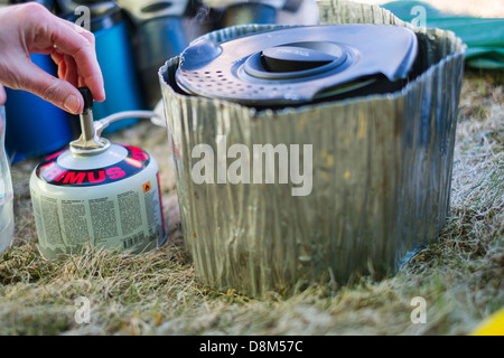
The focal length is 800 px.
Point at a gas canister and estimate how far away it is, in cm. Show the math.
Location: (98, 194)
Edges: (42, 162), (165, 236)
Apparent span = √((165 - 42)² + (236 - 162)²) = 144 px
True span ≈ 12.3 cm
Distance from the camera = focal length × true span / apparent span = 800 × 12.3 / 144 = 68.3 cm
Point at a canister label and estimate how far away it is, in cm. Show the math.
Location: (95, 173)
Edges: (38, 177), (148, 163)
Apparent span = √((148 - 38)² + (177 - 163)²) = 111 px
True span ≈ 9.5 cm
Distance from the camera = focal length × true span / apparent span = 800 × 9.5 / 111 = 68.5 cm
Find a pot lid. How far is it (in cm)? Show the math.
Location: (297, 63)
Edges: (176, 76), (416, 49)
Apparent span = √((416 - 176)² + (76 - 49)²) = 242 px
True span ≈ 18.3 cm
Distance from the camera = focal length × true span / apparent span = 800 × 18.3 / 242 = 60.5 cm
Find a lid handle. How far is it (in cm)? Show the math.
Location: (294, 58)
Edges: (261, 58), (336, 58)
Apparent span = 336 - 261 = 75 px
True span ≈ 5.7 cm
Distance from the camera = focal length × true span / apparent span = 800 × 5.7 / 75 = 60.8 cm
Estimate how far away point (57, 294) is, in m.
0.631
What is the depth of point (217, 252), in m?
0.620
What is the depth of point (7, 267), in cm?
68.7
